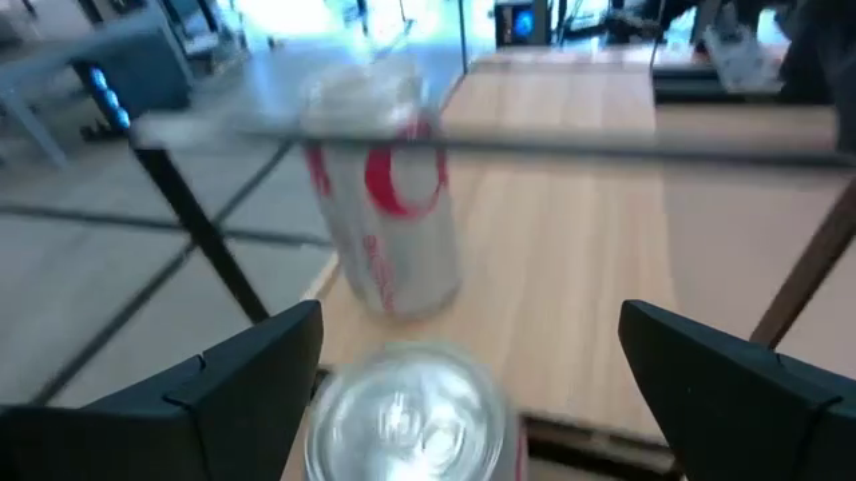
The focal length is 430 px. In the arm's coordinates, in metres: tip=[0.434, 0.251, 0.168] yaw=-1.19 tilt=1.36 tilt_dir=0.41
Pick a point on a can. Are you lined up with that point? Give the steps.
Can: pixel (415, 420)
Where the gripper would land if lowered vertically: (478, 365)
Offset right in the image ≈ -0.017 m
Offset up in the image ≈ -0.014 m
Image right, in the arm's axes = (cos(yaw), sin(yaw)) = (cos(-1.19), sin(-1.19)) = (0.372, -0.928)
Image up, in the arm's axes = (-sin(yaw), cos(yaw)) = (0.928, 0.372)
Move = offset right · image right + offset up · image up = -0.017 · (0.372, -0.928) + (-0.014) · (0.928, 0.372) = (-0.019, 0.011) m
New position = tip + move = (0.434, 0.251) + (-0.019, 0.011) = (0.415, 0.262) m
Length of the move = √((-0.019)² + 0.011²) = 0.022 m
Lined up (within 0.02 m)? 0.022 ≥ 0.02, so no
